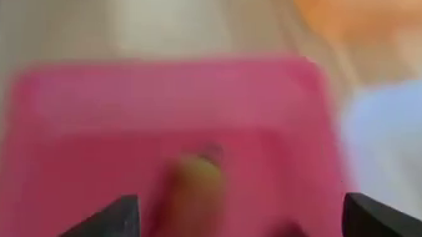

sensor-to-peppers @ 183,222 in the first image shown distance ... 22.3 cm
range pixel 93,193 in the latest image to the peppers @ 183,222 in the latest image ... 7.6 cm
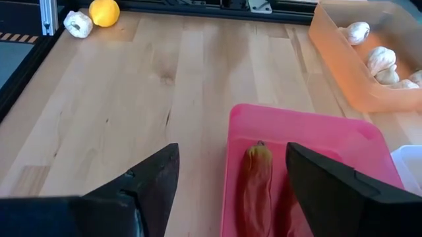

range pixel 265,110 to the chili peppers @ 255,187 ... 9.2 cm
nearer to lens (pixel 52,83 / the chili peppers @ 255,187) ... The chili peppers @ 255,187
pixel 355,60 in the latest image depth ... 35.4 cm
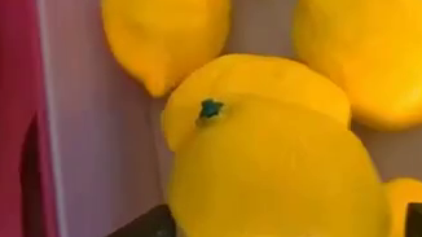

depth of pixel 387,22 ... 13.3 cm
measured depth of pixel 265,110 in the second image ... 26.5 cm
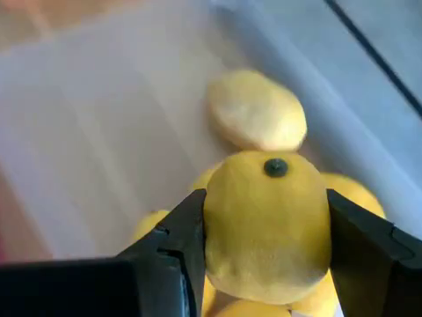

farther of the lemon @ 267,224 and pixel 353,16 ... Pixel 353,16
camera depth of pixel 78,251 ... 19.6 cm
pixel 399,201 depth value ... 19.5 cm
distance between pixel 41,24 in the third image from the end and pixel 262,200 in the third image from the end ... 51.7 cm
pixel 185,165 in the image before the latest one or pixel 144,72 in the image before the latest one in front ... Pixel 185,165 in the image before the latest one
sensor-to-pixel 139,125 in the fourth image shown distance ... 22.9 cm
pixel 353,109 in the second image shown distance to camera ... 36.3 cm
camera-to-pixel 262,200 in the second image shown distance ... 23.5 cm
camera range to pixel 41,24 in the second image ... 42.3 cm
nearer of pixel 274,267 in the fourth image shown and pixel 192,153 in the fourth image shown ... Pixel 274,267 in the fourth image shown
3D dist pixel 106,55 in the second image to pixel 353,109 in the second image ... 44.8 cm
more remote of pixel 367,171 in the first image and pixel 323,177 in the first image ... Pixel 367,171 in the first image
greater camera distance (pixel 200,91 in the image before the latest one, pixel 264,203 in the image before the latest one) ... Pixel 200,91 in the image before the latest one
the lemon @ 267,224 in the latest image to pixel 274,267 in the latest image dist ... 1.3 cm
